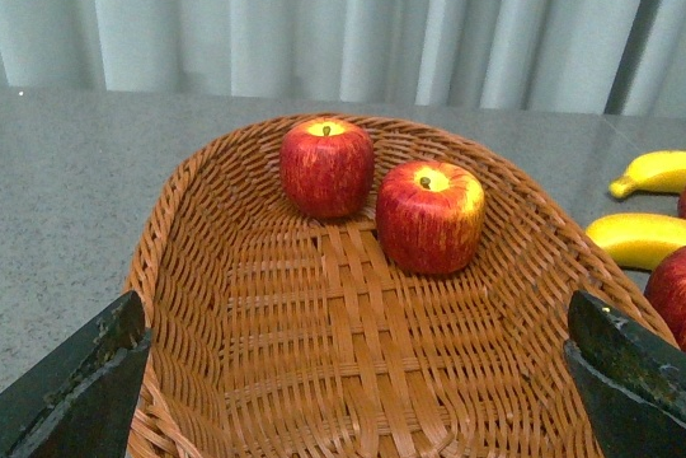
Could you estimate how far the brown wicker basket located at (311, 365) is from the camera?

264 millimetres.

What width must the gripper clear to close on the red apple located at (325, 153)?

66 millimetres.

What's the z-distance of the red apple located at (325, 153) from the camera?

339 millimetres.

